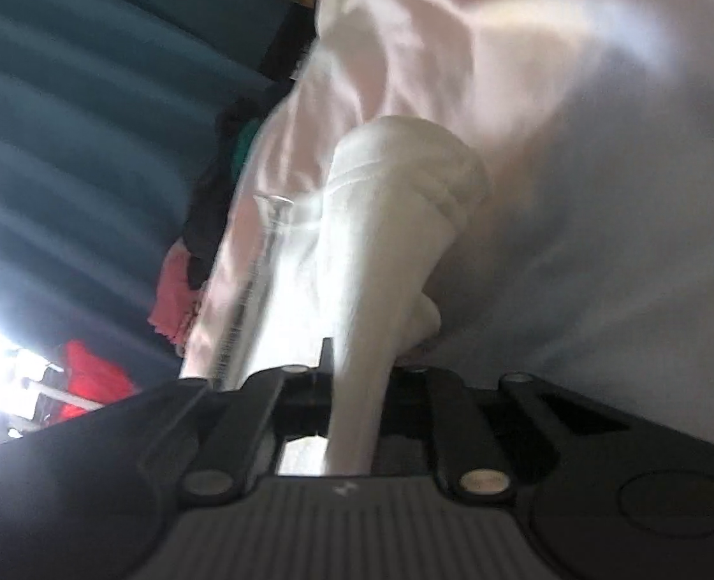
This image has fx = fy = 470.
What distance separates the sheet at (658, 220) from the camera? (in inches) 4.7 in
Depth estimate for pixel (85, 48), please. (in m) 1.174 m
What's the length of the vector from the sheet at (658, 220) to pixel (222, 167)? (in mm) 1166 mm
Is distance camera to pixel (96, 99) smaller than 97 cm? No
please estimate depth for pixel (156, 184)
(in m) 1.365 m
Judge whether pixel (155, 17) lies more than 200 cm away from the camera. No
